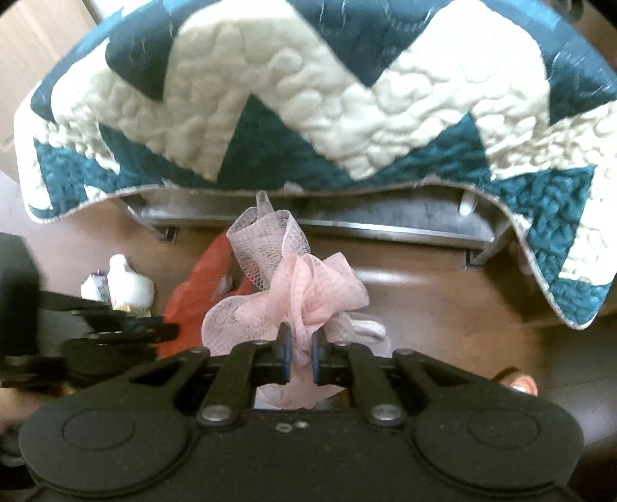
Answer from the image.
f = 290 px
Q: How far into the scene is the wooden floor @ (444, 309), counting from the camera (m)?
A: 0.393 meters
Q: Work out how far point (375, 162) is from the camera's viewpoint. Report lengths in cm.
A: 20.4 centimeters
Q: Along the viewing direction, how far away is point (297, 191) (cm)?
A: 26.4 centimeters
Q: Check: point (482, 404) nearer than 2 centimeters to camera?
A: nope
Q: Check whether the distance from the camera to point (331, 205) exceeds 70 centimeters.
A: nope
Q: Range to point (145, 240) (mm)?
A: 513 millimeters
